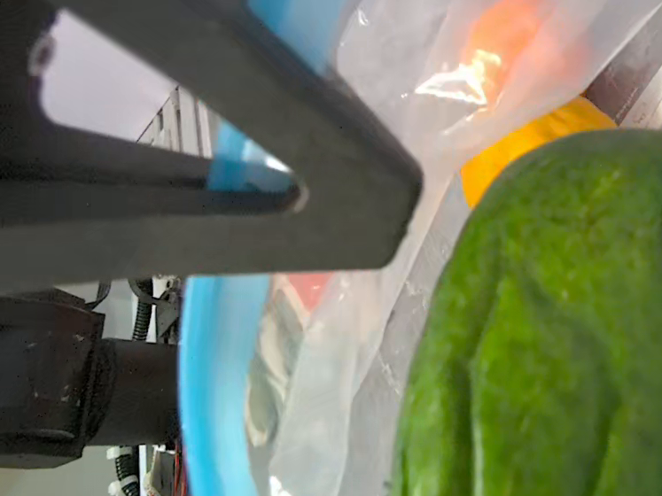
**Question:** Farther one, the spot at column 2, row 494 or the green vegetable near column 563, row 368?
**Answer:** The spot at column 2, row 494

**Question:** Estimate how far from the lens the spot at column 117, row 32 is. Give it in millimeters.
**Answer:** 77 mm

**Question:** For this image, determine the depth of the spot at column 510, row 267. Give it in millimeters.
**Answer:** 78 mm

